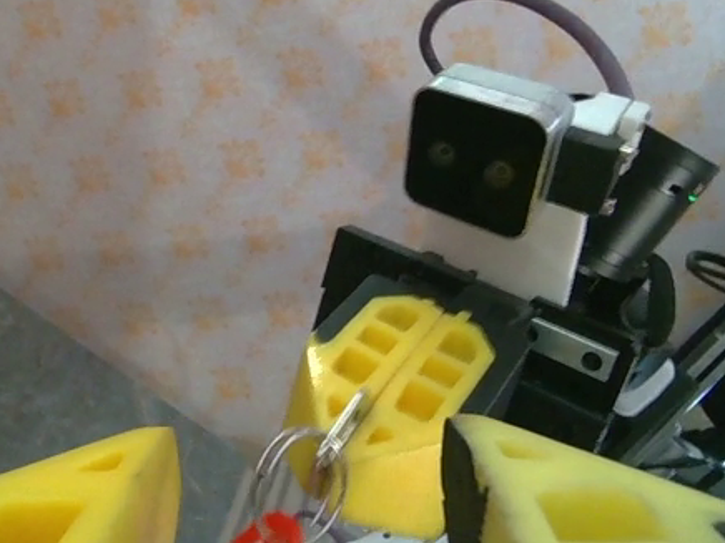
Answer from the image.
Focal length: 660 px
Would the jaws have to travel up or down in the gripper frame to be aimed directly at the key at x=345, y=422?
Down.
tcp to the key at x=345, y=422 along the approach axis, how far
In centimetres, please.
4.5 cm.
